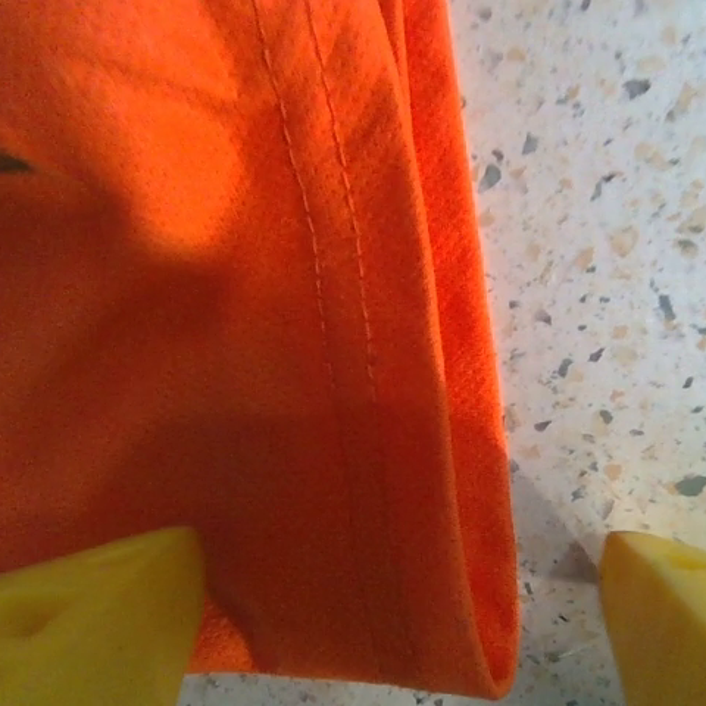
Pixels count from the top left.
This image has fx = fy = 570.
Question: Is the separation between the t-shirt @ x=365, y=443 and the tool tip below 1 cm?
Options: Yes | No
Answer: No

